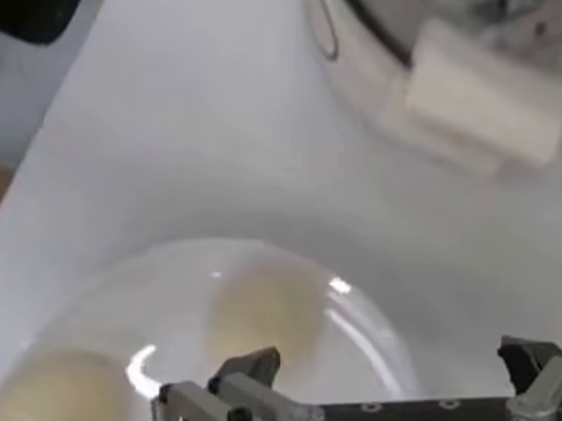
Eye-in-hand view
What's the camera's distance to the plate @ (82, 313)? (in mm) No need to be exact.
approximately 415 millimeters
Which of these is closer to the viewer: the spot at (534, 87) or the spot at (444, 226)?
the spot at (534, 87)
camera to the spot at (395, 25) distance pls
(in mm) No need to be exact.
approximately 292 millimeters
Which of the spot at (125, 164) and the spot at (472, 5) is at the greater distance from the camera?
the spot at (125, 164)
Tell me the distance from the viewpoint to the spot at (31, 297). (in mm) No need to be exact.
approximately 433 millimeters
What's the length of the vector from the plate @ (82, 313) to the spot at (395, 25)? (in mm) No need to be exact.
approximately 295 millimeters
Compute the depth of the spot at (231, 97) in camera coordinates. (in mm) No need to be exact.
approximately 461 millimeters
